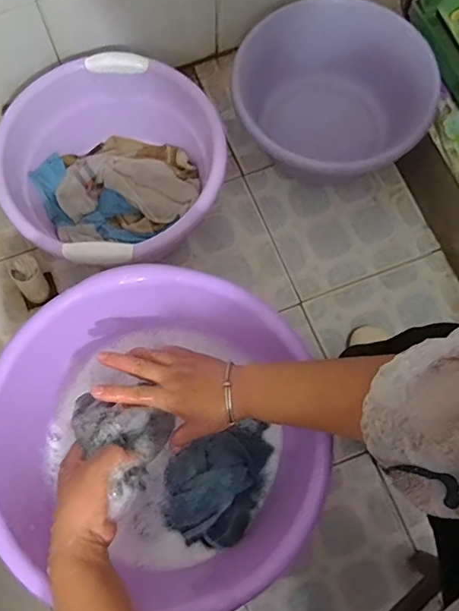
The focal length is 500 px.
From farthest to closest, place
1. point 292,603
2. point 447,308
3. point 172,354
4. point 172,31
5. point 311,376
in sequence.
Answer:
point 172,31 > point 447,308 > point 292,603 > point 172,354 > point 311,376

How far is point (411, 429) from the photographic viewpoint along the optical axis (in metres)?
0.382

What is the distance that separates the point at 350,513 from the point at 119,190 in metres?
0.734

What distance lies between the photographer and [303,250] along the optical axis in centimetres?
98.9

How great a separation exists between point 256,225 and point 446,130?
0.441 metres

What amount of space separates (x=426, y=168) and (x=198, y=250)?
470mm

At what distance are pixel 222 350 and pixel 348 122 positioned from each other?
24.49 inches

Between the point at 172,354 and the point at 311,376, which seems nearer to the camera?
the point at 311,376

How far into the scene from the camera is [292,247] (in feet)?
3.257

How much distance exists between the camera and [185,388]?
50.9 centimetres

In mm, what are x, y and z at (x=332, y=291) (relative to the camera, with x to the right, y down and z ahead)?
(195, -24, 964)

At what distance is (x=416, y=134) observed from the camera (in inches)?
37.04

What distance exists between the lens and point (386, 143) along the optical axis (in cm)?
96.7

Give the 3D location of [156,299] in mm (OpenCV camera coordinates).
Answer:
(-87, -6, 601)

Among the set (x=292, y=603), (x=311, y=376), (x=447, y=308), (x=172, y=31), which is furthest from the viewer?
(x=172, y=31)

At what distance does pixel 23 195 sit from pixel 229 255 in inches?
15.35

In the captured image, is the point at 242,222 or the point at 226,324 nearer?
the point at 226,324

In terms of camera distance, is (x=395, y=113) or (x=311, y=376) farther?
(x=395, y=113)

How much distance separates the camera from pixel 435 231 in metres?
0.990

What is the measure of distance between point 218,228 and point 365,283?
0.991 feet

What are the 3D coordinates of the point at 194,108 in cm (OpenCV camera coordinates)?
(-6.2, -34.4, 90.8)

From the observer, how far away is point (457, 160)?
40.08 inches

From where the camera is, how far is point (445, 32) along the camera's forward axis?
107.8 centimetres
